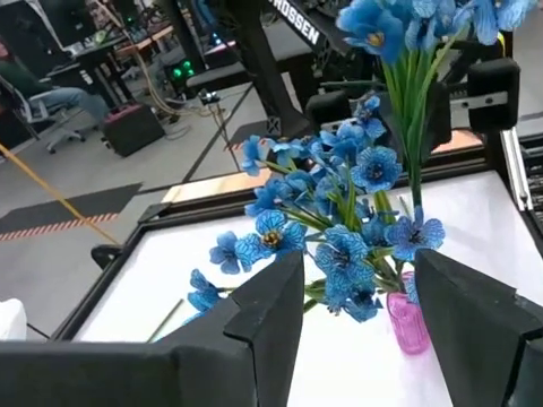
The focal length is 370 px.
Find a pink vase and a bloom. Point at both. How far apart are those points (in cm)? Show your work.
Pink vase: pixel (404, 311), depth ≈ 39.0 cm
Bloom: pixel (376, 171), depth ≈ 23.7 cm
Offset across the image ≈ 14.4 cm
Depth offset = 39.0 − 23.7 = 15.3 cm
Total distance = √(offset across the image² + depth offset²) = √(14.4² + 15.3²) = 21.0 cm
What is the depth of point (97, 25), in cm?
393.4
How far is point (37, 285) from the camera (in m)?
2.402
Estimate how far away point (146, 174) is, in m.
3.369
